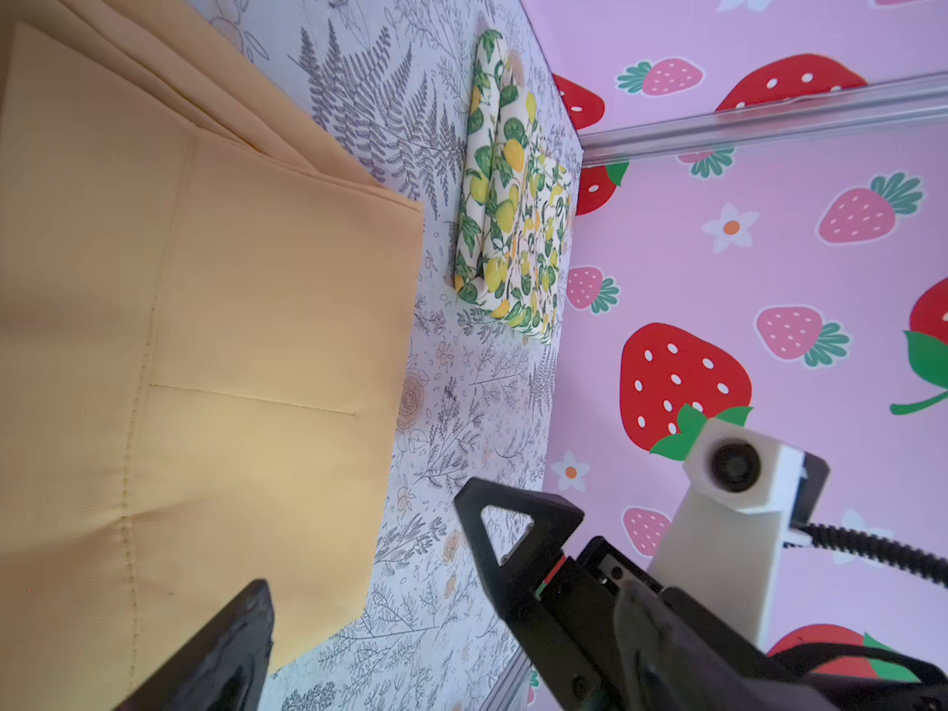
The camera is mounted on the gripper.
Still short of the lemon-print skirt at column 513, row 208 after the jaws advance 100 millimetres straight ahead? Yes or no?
Yes.

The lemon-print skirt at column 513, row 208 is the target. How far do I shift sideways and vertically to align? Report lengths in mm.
50 millimetres to the right, 54 millimetres up.

